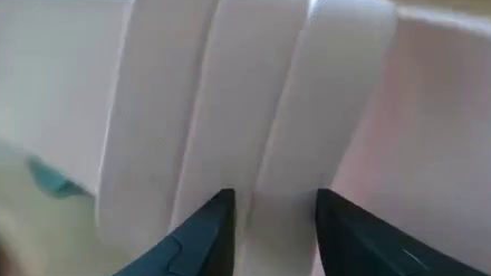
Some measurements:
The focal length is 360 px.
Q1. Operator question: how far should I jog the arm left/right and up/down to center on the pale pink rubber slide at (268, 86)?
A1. 0.4 cm left and 3.6 cm up.

